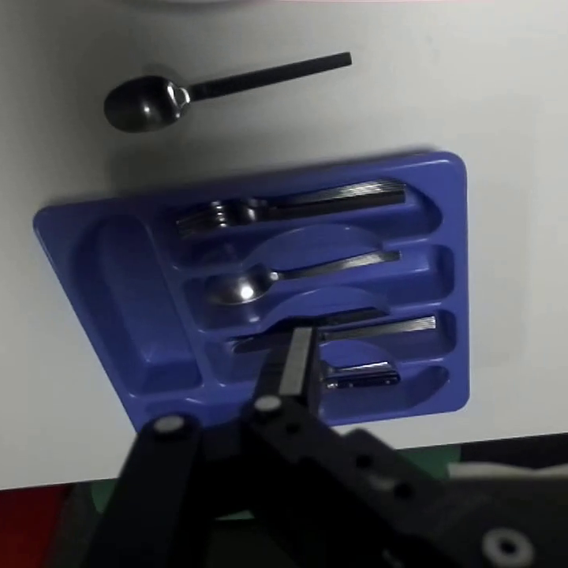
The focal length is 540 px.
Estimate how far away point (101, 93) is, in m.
0.42
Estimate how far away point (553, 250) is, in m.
0.52
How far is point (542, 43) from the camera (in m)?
0.42
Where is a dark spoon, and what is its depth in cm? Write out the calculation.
Pixel: (226, 84)
Edge pixels: (105, 114), (349, 53)
Size in pixels = √((349 - 105)² + (114 - 53)²) = 252 px
Physical size ≈ 19.1 cm
Depth = focal length × physical size / size in pixels = 540 × 19.1 / 252 = 40.9 cm
